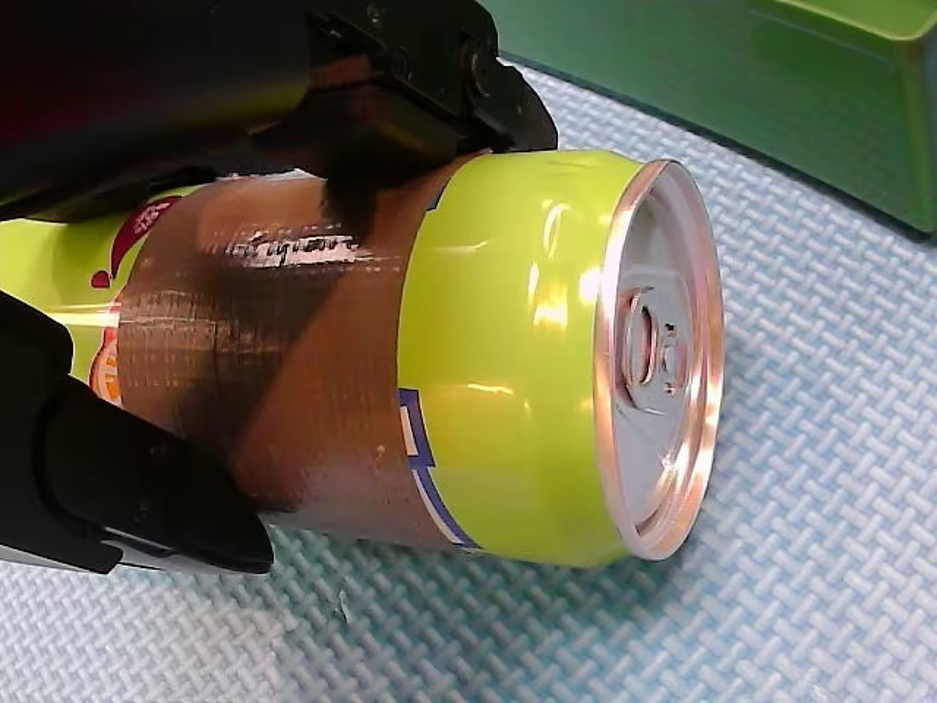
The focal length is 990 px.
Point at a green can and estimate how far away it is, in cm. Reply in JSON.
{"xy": [470, 358], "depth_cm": 10.6}
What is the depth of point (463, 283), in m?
0.109
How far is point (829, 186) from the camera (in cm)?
15.6
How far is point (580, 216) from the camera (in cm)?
10.6
